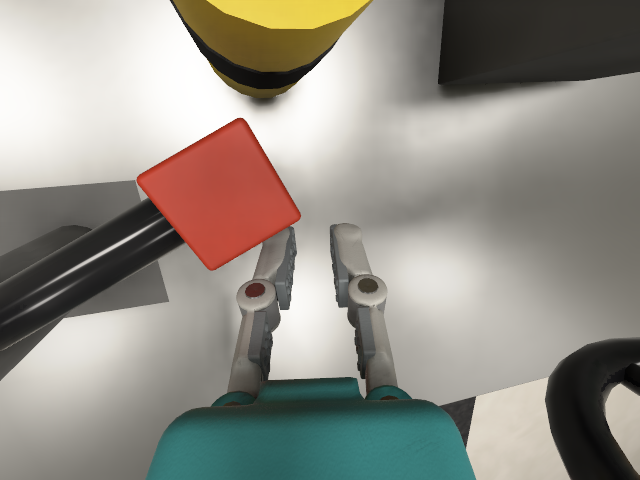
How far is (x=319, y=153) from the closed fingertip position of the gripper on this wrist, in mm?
119

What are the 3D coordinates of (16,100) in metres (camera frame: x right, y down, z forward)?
(-0.176, -0.081, 0.167)

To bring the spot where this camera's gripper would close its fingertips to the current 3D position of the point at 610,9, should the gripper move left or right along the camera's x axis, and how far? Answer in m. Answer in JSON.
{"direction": "right", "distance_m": 0.116}

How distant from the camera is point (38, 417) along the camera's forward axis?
0.24 metres

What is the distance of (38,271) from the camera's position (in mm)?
102

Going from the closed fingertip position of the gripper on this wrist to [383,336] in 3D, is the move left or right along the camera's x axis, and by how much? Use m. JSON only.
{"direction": "right", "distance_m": 0.021}

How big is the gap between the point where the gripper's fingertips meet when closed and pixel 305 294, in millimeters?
141

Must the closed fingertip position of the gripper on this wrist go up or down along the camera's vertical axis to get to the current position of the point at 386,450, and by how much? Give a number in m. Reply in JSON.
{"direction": "down", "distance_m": 0.029}

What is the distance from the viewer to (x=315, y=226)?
0.769 ft

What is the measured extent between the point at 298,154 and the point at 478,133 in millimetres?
152

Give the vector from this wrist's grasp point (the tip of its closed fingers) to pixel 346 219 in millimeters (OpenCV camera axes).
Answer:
(25, -23, 119)

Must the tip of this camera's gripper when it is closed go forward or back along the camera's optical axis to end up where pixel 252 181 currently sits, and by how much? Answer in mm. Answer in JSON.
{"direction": "back", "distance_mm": 35}

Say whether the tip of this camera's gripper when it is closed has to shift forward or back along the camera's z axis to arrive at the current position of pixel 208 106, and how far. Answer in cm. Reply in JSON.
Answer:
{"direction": "forward", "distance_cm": 6.9}

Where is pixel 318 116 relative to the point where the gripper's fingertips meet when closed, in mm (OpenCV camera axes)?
(2, -95, 86)

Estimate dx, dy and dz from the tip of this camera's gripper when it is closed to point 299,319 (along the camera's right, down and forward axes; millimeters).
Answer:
(-16, 66, 142)

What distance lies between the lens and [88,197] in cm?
19.1

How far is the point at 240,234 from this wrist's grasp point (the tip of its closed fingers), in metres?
0.04

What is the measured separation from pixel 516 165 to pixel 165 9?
0.29m

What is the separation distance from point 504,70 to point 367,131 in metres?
0.09

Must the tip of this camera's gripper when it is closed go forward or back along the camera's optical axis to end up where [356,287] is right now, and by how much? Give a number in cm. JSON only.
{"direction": "back", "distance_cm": 2.6}
